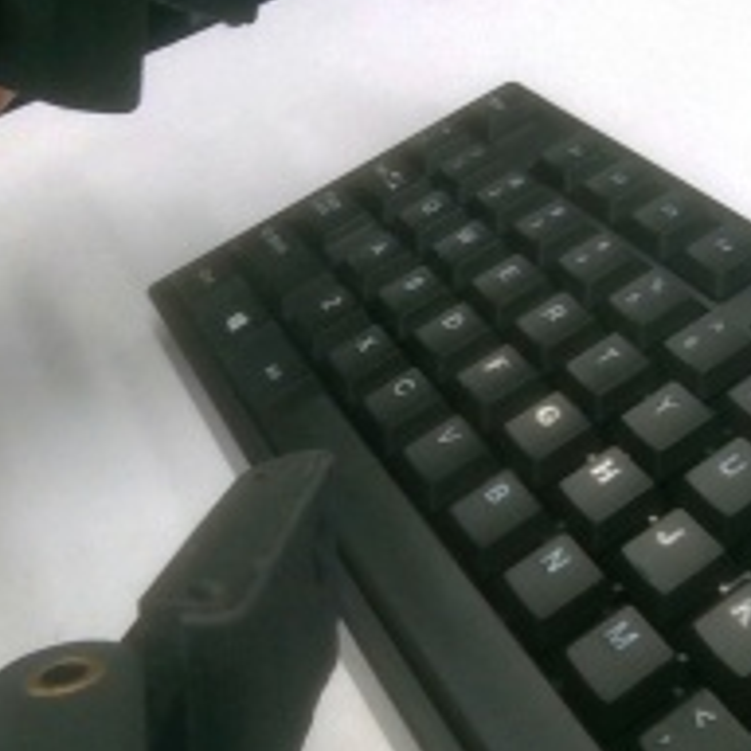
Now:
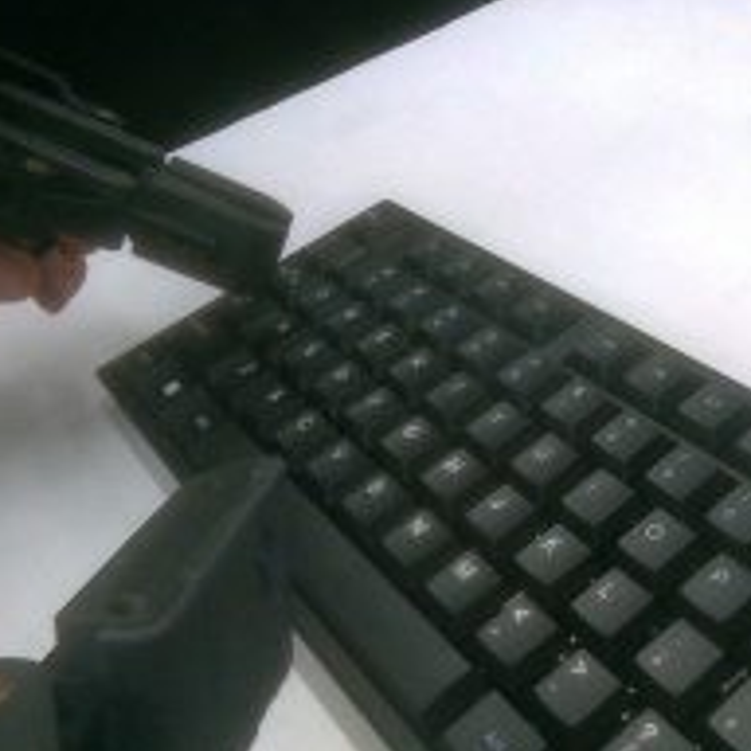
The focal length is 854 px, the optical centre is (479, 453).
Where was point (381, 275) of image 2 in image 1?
[506, 186]
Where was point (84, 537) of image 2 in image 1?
[125, 505]
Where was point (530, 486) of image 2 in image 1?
[712, 514]
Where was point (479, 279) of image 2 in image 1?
[638, 200]
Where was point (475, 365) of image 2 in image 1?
[632, 324]
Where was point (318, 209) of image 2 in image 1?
[423, 88]
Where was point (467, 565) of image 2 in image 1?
[625, 628]
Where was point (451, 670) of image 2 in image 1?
out of view
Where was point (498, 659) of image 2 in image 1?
out of view
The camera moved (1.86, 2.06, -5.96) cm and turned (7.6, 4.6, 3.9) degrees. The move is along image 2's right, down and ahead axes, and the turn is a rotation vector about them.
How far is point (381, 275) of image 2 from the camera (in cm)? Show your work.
In image 1: (506, 186)
Lens distortion: small
Without the rotation = (506, 186) rotated by (-7.6, -4.6, -3.9) degrees = (424, 307)
Shift in x = 424 - 381 = 43 px
Pixels from centre = 424 - 479 = -55 px
Depth = (focal length * move right - pixels from centre * move ahead) / shift = (854 * 1.86 - (-55) * (-5.96)) / 43 = (1588.44 - 327.8) / 43 = 1260.64 / 43 = 29.3 cm
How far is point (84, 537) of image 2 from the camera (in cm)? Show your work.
In image 1: (125, 505)
Lens distortion: small
Without the rotation = (125, 505) rotated by (-7.6, -4.6, -3.9) degrees = (42, 653)
Shift in y = 653 - 537 = 116 px
Pixels from centre = 653 - 453 = 200 px
Depth = (focal length * move down - pixels from centre * move ahead) / shift = (854 * 2.06 - 200 * (-5.96)) / 116 = (1759.24 - (-1192)) / 116 = 2951.24 / 116 = 25.4 cm
